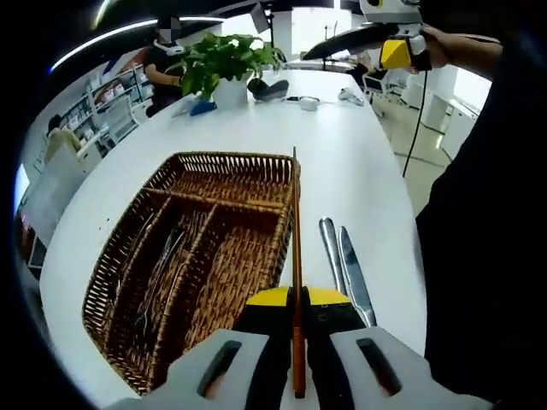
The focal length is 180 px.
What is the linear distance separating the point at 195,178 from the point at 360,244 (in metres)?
0.300

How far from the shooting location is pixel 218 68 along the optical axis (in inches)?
16.29

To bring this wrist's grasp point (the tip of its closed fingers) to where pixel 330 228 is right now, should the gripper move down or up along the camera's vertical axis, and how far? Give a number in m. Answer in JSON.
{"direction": "up", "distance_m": 0.026}

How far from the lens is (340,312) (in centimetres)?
7.4

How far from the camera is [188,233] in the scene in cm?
22.4

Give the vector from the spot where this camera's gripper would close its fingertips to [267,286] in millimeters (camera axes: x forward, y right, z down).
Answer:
(19, -17, 15)

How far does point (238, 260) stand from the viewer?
0.201 meters

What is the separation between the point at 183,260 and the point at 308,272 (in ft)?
0.522

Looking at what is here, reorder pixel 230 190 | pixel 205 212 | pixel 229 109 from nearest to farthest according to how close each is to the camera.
pixel 205 212 → pixel 230 190 → pixel 229 109

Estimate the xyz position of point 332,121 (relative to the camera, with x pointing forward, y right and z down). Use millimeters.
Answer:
(456, 117, -249)

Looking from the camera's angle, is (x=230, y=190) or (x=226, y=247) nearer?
(x=226, y=247)

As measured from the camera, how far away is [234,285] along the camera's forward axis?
0.599 ft

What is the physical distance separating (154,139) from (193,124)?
0.550 ft

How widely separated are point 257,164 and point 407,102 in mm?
4446

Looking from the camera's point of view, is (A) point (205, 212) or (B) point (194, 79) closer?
(A) point (205, 212)

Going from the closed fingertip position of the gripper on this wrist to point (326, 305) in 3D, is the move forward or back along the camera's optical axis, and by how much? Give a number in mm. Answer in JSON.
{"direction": "back", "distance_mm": 43}

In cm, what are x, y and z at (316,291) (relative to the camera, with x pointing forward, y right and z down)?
(9.6, 1.5, 4.7)

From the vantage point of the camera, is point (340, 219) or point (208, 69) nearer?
point (340, 219)

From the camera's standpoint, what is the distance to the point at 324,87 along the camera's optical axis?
769 mm

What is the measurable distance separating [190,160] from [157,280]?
0.217 m

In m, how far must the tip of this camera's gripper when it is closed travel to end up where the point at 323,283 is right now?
0.080

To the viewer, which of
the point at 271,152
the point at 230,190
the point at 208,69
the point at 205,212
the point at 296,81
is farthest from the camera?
the point at 296,81

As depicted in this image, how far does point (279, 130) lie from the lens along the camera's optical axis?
1.375ft

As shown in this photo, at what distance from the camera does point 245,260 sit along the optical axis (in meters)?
0.202

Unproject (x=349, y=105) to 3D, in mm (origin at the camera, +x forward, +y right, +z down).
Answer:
(573, 221, -395)

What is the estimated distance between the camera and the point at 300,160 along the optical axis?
0.332 meters

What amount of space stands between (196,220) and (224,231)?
2.14 inches
